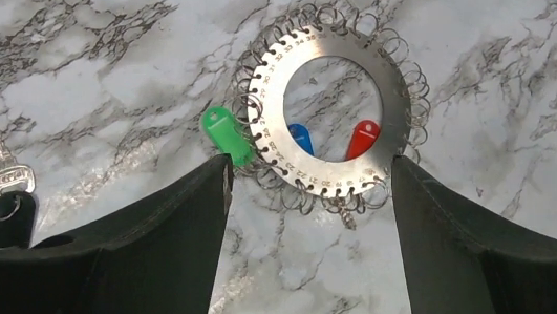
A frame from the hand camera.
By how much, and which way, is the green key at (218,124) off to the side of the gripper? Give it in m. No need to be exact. 0.07 metres to the left
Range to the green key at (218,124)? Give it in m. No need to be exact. around 0.30 metres
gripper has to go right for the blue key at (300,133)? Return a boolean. false
